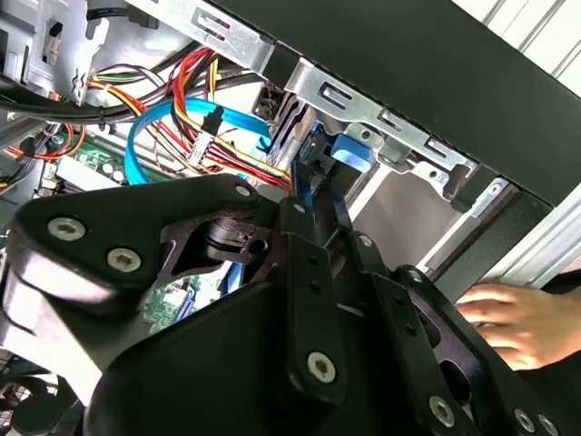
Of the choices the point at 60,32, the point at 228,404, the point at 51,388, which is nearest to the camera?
the point at 228,404

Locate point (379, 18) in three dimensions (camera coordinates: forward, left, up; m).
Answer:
(0.111, -0.028, 0.062)

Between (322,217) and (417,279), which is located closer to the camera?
(417,279)

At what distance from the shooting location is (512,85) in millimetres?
123

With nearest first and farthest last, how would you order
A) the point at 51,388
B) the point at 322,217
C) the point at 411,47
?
1. the point at 411,47
2. the point at 322,217
3. the point at 51,388

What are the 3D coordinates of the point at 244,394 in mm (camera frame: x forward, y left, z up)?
(62, 8, -31)

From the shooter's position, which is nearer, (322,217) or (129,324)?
(129,324)

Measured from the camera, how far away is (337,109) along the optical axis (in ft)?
0.425

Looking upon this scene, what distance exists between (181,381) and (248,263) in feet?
0.198

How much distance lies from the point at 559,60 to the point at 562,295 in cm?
25.2

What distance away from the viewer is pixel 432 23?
11.2 cm

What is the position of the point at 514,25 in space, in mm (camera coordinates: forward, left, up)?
(272, -172, 146)

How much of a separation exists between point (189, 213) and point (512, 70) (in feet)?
0.379

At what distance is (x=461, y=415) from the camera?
0.069 metres

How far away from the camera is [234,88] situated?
0.284 meters

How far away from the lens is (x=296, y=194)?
0.427ft

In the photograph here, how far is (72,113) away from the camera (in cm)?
22.5

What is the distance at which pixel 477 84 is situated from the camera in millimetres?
122

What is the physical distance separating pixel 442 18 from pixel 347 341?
10.1 cm

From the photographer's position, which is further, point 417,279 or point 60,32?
point 60,32

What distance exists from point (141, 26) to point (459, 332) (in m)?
0.279

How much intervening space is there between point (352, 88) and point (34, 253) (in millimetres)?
105

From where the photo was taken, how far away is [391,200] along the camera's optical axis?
26.2 cm
